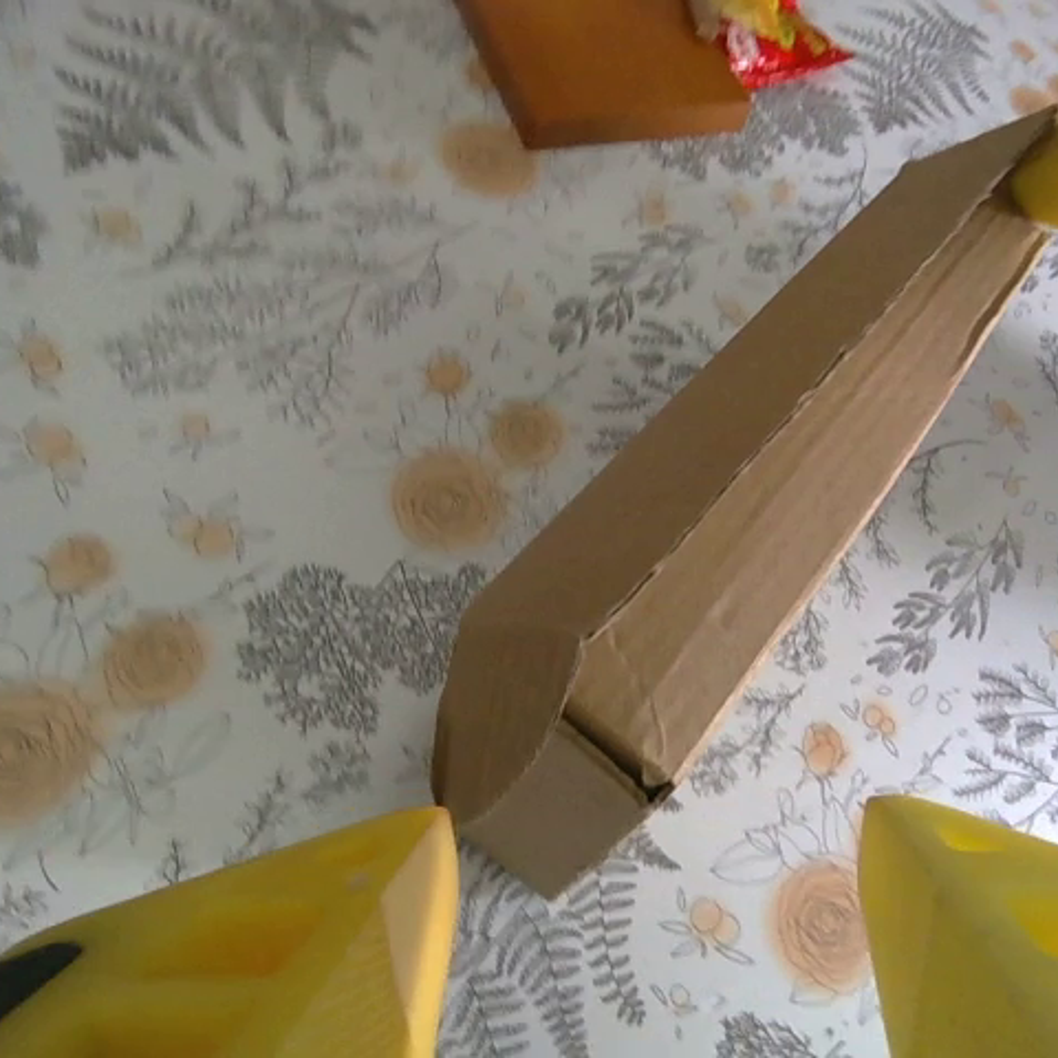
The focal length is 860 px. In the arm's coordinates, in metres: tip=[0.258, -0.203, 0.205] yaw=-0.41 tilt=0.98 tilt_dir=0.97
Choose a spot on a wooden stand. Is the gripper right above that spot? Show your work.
Wooden stand: at (594, 67)
Spot straight below the gripper: (486, 946)
Offset right in the image ≈ 0.016 m
Offset up in the image ≈ 0.374 m
Image right, in the arm's axes = (cos(yaw), sin(yaw)) = (cos(-0.41), sin(-0.41)) = (0.917, -0.399)
Image up, in the arm's axes = (-sin(yaw), cos(yaw)) = (0.399, 0.917)
Move = offset right * image right + offset up * image up = 0.016 * (0.917, -0.399) + 0.374 * (0.399, 0.917) = (0.164, 0.337) m
New position = tip + move = (0.258, -0.203) + (0.164, 0.337) = (0.422, 0.134) m
Length of the move = sqrt(0.164^2 + 0.337^2) = 0.375 m
Lined up (within 0.02 m)? 0.375 >= 0.02, so no
